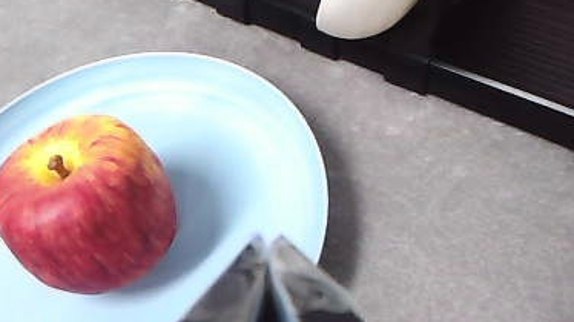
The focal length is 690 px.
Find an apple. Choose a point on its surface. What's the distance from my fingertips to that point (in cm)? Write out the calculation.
Where the fingertips would meet: at (267, 258), depth ≈ 13.4 cm
Apple: at (83, 212), depth ≈ 26.3 cm
Forward = object depth - fingertip depth = 26.3 - 13.4 = 12.9 cm
Right of the fingertips ≈ -7.0 cm
Down from the fingertips ≈ 0.7 cm
Straight-line distance = √(forward² + right² + down²) = √(12.9² + (-7.0)² + 0.7²) = 14.7 cm
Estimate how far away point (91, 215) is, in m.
0.264
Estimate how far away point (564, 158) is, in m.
0.317
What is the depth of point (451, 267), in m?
0.294
